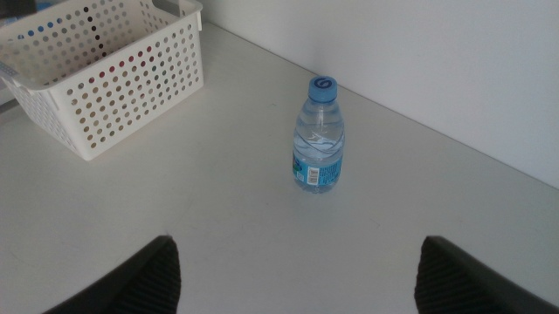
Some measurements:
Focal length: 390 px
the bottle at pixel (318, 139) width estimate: 6.0 cm
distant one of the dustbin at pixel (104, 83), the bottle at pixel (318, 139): The dustbin
